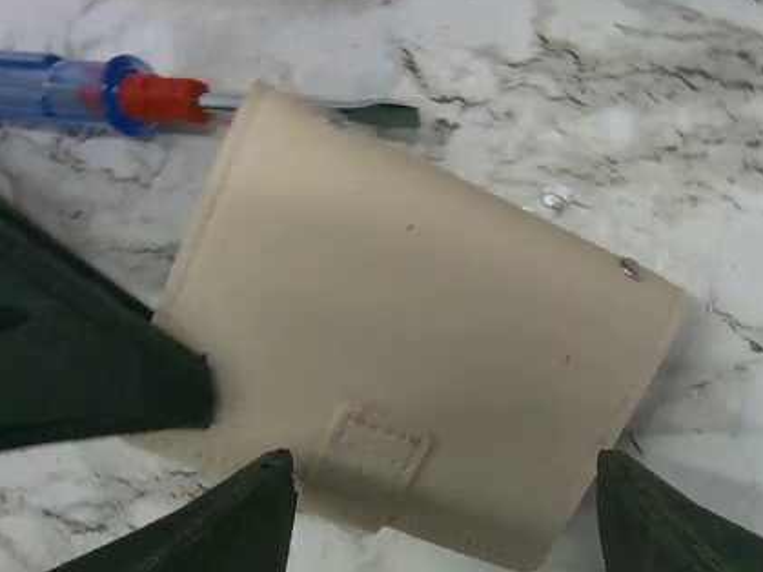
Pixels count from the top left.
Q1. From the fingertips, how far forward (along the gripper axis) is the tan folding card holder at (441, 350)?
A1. Estimated 0.016 meters.

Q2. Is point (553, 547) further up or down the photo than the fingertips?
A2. Point (553, 547) is further down in the photo.

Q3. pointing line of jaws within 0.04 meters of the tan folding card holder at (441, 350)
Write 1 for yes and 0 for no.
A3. 1

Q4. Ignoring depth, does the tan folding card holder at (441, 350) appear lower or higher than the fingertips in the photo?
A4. In the photo, the tan folding card holder at (441, 350) appears higher than the fingertips.

